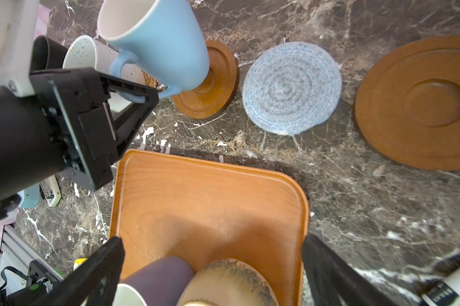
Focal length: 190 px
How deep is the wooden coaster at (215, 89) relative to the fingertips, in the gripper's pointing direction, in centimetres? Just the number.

20.4

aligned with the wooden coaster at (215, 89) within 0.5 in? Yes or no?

no

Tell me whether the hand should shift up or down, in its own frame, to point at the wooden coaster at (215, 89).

up

